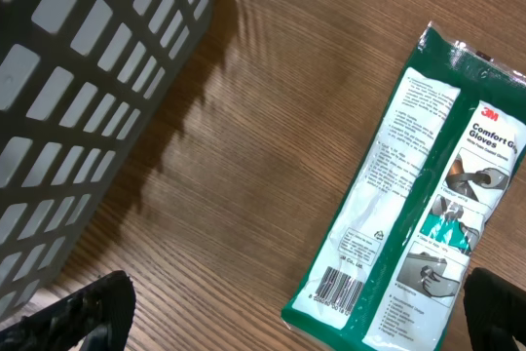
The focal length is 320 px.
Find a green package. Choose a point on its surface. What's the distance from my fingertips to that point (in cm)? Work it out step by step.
Where the fingertips would meet: at (297, 288), depth ≈ 9.5 cm
Green package: at (371, 302), depth ≈ 27.0 cm
Forward = object depth − fingertip depth = 27.0 − 9.5 = 17.5 cm
Right of the fingertips ≈ 6.2 cm
Down from the fingertips ≈ 7.4 cm
Distance = √(forward² + right² + down²) = √(17.5² + 6.2² + 7.4²) = 20.0 cm
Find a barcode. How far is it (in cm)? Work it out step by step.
Location: (339, 291)
Opposite edges: (321, 282), (357, 299)
Size in the image = √((357 − 321)² + (299 − 282)²) = 40 px
True size ≈ 3.5 cm
Distance = focal length × true size / size in the image = 320 × 3.5 / 40 = 28.0 cm
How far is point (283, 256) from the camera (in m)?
0.284
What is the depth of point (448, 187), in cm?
28.0
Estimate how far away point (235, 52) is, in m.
0.294
